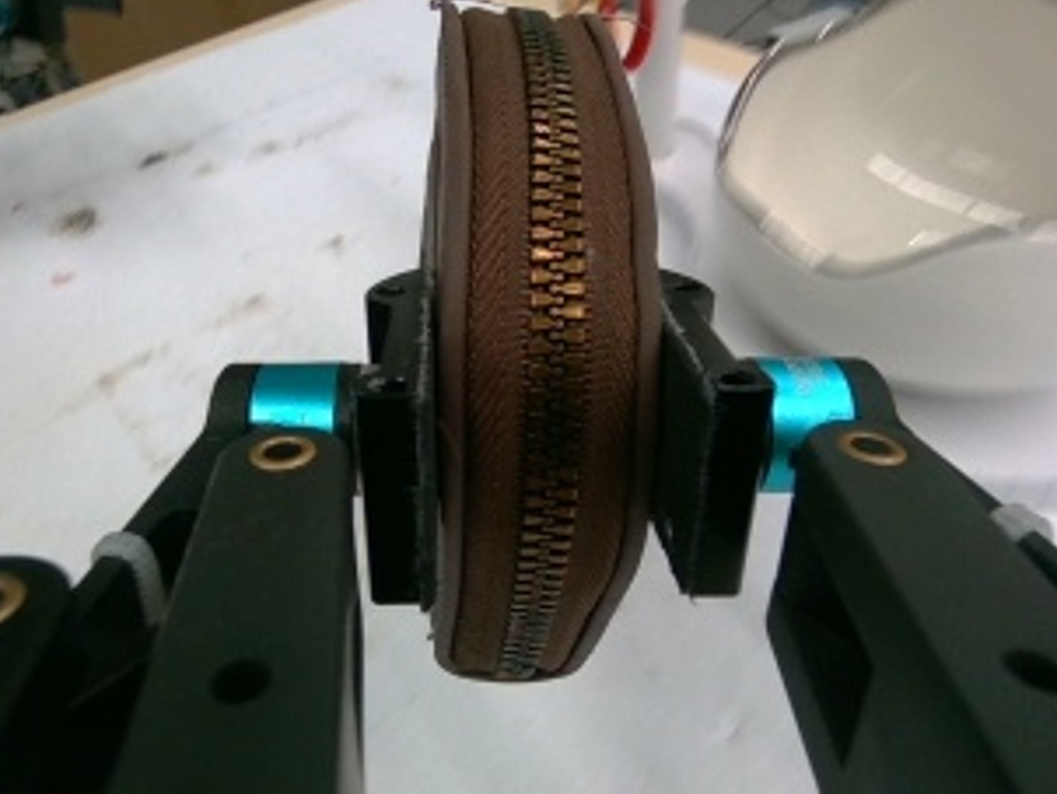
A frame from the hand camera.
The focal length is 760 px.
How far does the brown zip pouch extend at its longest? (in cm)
Around 10.0cm.
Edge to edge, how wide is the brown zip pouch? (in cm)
Around 2.7cm.
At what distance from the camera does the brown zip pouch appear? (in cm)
Around 9.4cm.
